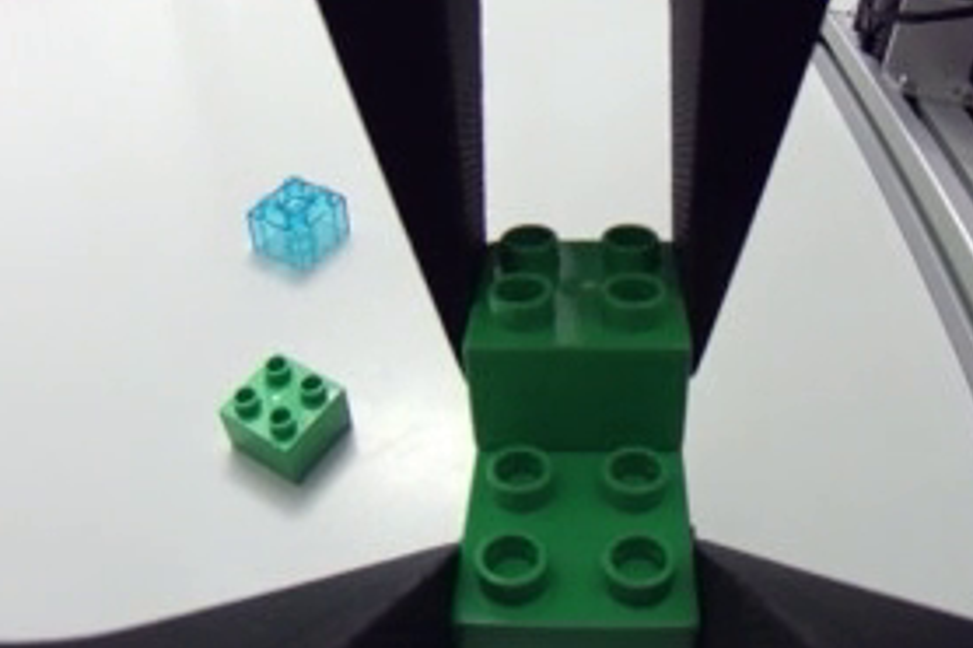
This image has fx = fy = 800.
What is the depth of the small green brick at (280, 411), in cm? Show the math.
Real span ~ 3.6 cm
Edges: (246, 380), (327, 453)
Apparent span = sqrt((327 - 246)**2 + (453 - 380)**2) = 109 px
Distance = focal length * real span / apparent span = 800 * 3.6 / 109 = 26.4 cm
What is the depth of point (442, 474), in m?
0.258
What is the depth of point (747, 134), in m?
0.105
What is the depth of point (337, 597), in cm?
7.6
